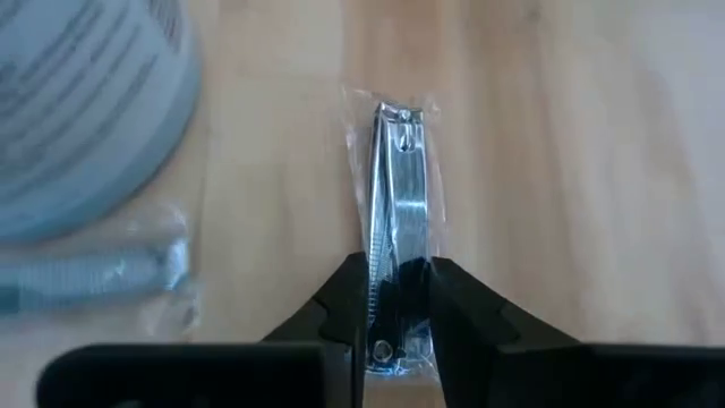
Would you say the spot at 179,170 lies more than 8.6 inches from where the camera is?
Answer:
nope
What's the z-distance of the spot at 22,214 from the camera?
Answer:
3.3 inches
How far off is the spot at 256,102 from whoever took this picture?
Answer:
4.8 inches
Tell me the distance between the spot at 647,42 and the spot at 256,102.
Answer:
6.2 inches
